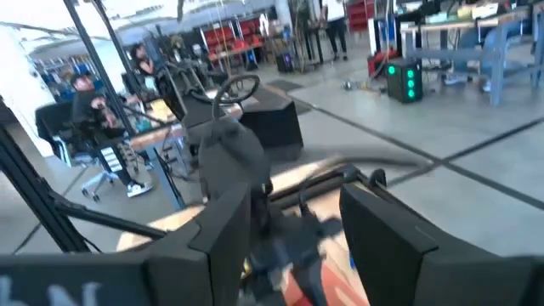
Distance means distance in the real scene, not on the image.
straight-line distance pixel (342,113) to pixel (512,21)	1.88 metres
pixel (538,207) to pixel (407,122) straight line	1.54 metres
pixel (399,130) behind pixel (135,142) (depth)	1.08 metres
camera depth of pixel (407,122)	2.98 metres
